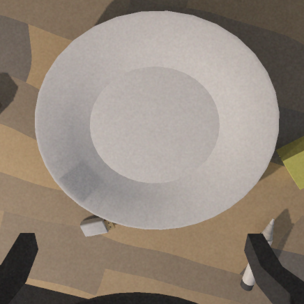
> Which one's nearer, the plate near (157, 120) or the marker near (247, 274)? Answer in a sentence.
Weighing the plate near (157, 120) against the marker near (247, 274) for camera distance, the nearer is the plate.
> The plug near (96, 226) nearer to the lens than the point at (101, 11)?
no
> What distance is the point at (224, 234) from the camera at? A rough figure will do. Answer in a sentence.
From the look of it, the point at (224, 234) is 365 millimeters from the camera.
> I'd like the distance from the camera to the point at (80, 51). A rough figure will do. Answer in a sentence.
The distance from the camera to the point at (80, 51) is 241 millimeters.
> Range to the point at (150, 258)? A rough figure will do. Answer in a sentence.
Seen from the camera, the point at (150, 258) lies at a depth of 387 millimeters.
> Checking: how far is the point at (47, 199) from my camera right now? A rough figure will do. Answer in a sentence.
The range from the camera to the point at (47, 199) is 343 millimeters.
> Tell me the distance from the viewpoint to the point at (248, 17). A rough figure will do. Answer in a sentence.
Looking through the camera, the point at (248, 17) is about 249 millimeters away.
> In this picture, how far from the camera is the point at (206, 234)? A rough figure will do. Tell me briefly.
The depth of the point at (206, 234) is 366 millimeters.
